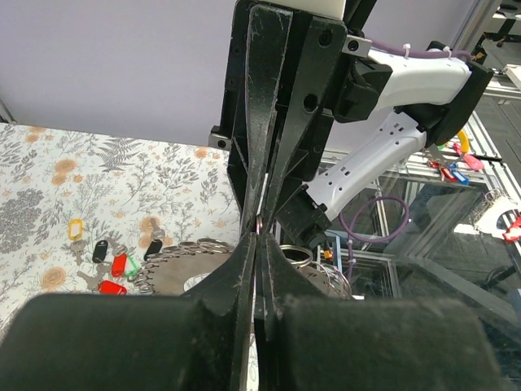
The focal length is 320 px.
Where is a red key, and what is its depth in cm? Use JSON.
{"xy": [107, 287], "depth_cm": 52.8}
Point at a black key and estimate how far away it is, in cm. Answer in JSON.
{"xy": [100, 250], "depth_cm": 57.2}
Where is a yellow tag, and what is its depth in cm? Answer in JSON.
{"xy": [76, 224], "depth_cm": 60.7}
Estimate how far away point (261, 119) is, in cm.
16.4
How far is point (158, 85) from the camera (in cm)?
72.3
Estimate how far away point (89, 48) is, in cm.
67.1
